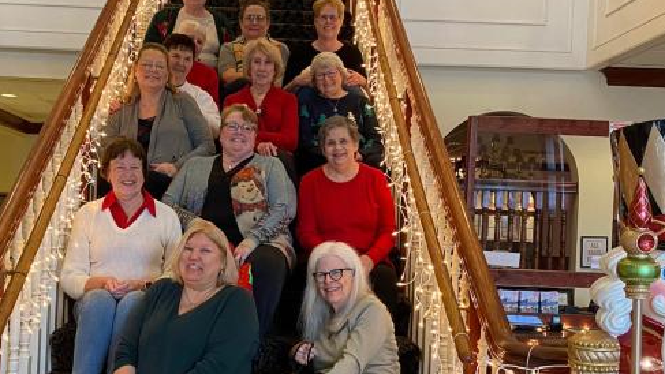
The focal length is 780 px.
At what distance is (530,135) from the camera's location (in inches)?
216

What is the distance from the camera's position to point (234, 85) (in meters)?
4.71

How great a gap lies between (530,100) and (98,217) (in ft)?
14.8

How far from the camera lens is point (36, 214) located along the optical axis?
277 cm

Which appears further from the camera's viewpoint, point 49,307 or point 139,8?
point 139,8

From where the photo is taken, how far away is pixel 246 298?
247cm

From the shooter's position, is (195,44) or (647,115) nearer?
(195,44)

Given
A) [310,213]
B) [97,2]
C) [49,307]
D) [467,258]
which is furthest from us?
[97,2]

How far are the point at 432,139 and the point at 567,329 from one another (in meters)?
1.44

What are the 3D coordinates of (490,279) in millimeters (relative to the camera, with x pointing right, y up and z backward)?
(456, -268, -2308)

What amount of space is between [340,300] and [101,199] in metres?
1.07

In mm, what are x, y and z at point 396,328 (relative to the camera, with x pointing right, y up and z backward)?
(267, -594, -3299)

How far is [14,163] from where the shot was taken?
1158 centimetres

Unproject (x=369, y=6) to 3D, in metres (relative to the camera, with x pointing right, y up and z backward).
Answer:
(0.21, 1.07, -4.76)

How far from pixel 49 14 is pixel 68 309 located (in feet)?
12.1

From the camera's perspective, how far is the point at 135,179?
9.73 ft

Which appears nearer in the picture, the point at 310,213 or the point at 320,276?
the point at 320,276

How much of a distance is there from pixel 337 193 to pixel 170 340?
4.02 ft

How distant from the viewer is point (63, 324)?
311 cm

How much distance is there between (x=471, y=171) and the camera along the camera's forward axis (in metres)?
5.22

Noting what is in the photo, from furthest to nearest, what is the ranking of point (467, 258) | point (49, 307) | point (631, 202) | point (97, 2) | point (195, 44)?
point (97, 2), point (195, 44), point (49, 307), point (467, 258), point (631, 202)

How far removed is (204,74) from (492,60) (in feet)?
9.33

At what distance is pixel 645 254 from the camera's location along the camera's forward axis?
1442 mm
